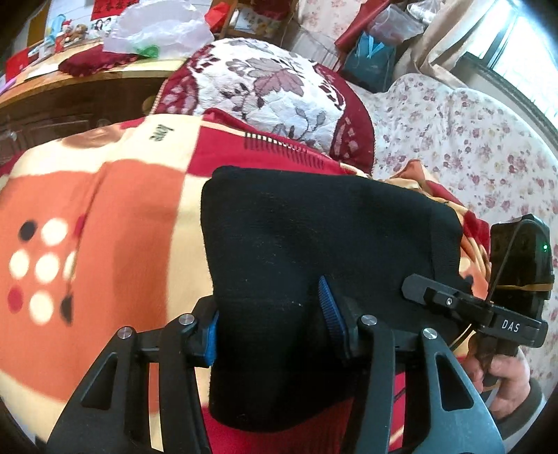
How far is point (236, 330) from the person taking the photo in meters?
0.08

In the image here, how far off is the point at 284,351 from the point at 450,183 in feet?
1.82

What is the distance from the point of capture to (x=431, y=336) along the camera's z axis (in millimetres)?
60

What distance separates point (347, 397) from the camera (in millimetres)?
78

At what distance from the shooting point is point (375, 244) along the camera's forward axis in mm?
123

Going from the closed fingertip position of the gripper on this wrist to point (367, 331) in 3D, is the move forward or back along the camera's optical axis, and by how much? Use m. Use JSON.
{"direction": "back", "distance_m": 0.059}

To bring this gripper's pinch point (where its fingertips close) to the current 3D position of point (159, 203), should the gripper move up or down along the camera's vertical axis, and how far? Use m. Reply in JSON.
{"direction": "up", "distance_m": 0.060}

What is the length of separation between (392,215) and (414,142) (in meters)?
0.53

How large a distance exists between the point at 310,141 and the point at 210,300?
40.3cm

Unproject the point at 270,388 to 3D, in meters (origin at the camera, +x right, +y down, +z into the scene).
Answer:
(-0.002, 0.072, 0.077)

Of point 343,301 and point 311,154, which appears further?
point 311,154

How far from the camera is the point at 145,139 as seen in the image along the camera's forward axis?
0.23 meters

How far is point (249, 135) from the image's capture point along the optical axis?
0.34m

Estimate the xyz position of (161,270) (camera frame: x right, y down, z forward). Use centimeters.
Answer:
(-9.9, 3.6, 16.5)

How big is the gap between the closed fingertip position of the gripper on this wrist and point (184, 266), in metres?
0.10

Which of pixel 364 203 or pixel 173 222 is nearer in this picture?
pixel 364 203

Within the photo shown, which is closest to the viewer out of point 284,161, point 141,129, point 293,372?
point 293,372

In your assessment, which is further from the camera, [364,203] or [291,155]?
[291,155]

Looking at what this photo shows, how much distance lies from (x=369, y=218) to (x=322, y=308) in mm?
63

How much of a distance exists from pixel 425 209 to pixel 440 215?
0.03 m

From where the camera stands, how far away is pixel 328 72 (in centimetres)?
53.3

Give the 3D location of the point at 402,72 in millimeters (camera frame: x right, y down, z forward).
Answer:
(618, -763, 700)

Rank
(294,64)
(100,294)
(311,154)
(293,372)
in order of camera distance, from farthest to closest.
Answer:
(294,64)
(311,154)
(100,294)
(293,372)

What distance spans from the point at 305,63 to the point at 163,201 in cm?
59.2

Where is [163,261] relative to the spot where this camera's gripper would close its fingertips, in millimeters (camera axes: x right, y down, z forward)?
(-99, -6, 39)

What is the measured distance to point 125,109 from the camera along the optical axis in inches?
17.76

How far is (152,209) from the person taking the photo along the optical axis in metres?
0.18
